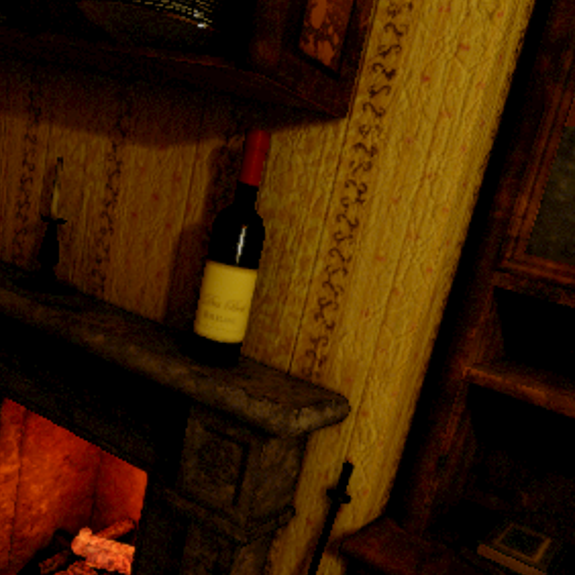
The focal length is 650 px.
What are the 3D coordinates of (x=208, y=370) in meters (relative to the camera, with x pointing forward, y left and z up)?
(1.32, 0.16, -0.17)

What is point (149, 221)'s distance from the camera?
65.2 inches

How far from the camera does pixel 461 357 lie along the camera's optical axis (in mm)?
1328

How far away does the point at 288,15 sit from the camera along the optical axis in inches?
45.3

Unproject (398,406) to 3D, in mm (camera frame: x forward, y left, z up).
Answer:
(1322, -232, -252)

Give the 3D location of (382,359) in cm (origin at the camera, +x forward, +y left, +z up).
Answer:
(131, -19, -15)

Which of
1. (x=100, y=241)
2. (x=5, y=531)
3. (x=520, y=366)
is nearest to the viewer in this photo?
(x=520, y=366)

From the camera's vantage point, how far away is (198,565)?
1.38m

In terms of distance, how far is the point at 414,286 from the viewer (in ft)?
4.19

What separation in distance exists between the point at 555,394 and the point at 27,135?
152 cm

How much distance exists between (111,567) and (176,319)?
105 cm

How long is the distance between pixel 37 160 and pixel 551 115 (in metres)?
1.32

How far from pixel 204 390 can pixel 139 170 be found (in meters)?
0.66

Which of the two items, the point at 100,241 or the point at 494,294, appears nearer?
the point at 494,294

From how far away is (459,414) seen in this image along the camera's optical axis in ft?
4.41

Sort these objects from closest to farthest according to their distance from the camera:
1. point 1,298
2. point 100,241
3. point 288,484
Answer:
1. point 288,484
2. point 1,298
3. point 100,241

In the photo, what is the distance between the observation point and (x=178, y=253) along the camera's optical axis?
161cm

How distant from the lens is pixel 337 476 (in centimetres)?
135

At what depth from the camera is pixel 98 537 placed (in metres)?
2.27

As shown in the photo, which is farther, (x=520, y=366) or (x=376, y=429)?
(x=520, y=366)

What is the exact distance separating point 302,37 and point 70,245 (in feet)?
3.01

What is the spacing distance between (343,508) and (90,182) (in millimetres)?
1049

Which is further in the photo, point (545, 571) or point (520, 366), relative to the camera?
point (520, 366)
